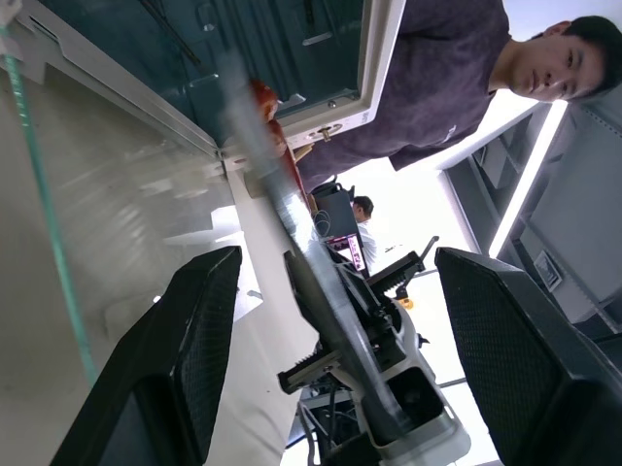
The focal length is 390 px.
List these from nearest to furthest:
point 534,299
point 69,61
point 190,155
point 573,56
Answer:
point 534,299
point 69,61
point 190,155
point 573,56

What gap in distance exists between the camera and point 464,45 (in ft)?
2.84

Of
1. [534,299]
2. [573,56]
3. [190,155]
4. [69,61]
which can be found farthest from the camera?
[573,56]

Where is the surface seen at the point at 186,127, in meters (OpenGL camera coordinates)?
(-0.109, 0.093, -0.334)

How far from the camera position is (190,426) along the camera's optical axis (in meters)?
0.07

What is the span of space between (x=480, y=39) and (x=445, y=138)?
0.816 feet

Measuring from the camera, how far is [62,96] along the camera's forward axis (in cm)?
18.9

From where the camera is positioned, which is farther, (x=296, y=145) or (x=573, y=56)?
(x=573, y=56)

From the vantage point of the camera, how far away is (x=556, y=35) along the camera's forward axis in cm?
86.7

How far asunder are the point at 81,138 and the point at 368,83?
27.7 centimetres

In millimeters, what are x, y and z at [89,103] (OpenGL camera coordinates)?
(-121, 72, -208)

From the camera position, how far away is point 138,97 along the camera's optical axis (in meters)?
0.26

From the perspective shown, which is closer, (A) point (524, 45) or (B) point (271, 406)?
(B) point (271, 406)

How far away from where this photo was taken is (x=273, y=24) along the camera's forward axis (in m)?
0.37

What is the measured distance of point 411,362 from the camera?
0.21 m

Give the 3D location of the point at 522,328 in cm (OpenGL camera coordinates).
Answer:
(3.6, -1.6, -6.5)

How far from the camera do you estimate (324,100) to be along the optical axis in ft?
1.31

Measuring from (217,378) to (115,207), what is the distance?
0.531 feet

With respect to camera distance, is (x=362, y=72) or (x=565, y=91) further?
(x=565, y=91)

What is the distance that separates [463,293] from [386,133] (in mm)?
928

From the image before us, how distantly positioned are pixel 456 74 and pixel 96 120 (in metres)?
0.88

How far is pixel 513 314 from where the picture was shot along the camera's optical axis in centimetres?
6.8

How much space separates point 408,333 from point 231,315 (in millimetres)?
156
